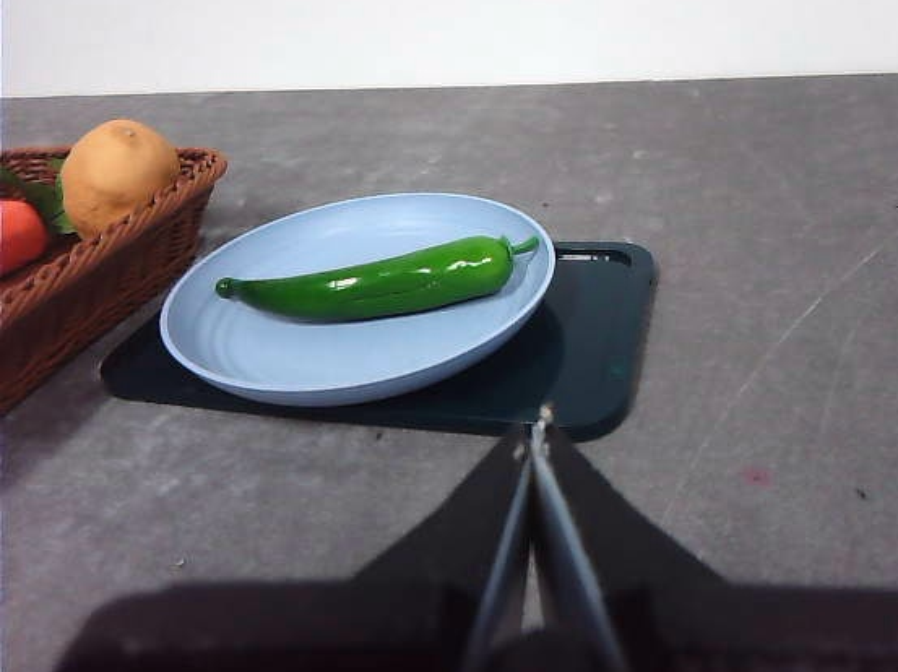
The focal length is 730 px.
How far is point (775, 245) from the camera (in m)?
0.429
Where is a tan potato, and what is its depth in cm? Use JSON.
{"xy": [114, 172], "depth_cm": 40.3}
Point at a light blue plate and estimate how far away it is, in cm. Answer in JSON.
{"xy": [278, 361], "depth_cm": 36.1}
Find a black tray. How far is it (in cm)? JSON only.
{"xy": [601, 354], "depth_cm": 35.0}
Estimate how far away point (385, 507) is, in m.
0.286
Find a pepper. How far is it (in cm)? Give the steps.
Location: (377, 280)
Endpoints: (254, 306), (513, 263)
Size in pixels = sqrt((513 - 254)^2 + (306 - 263)^2) = 263 px
Physical size ≈ 13.6 cm
Distance from the camera = focal length * physical size / size in pixels = 730 * 13.6 / 263 = 37.7 cm
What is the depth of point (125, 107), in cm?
79.0
